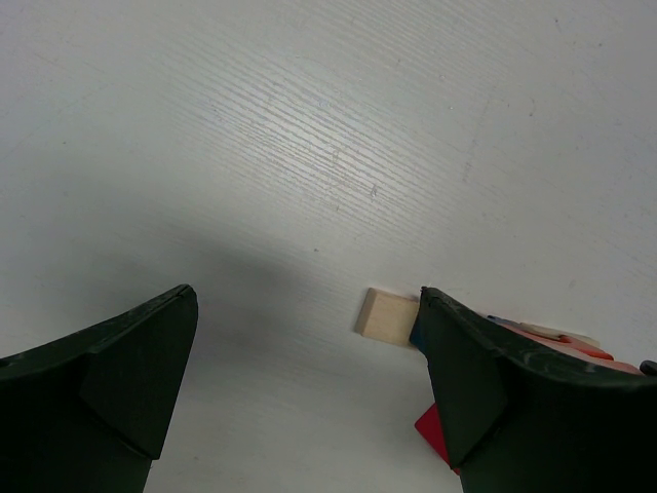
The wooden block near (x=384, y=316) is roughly 1.4 in across.
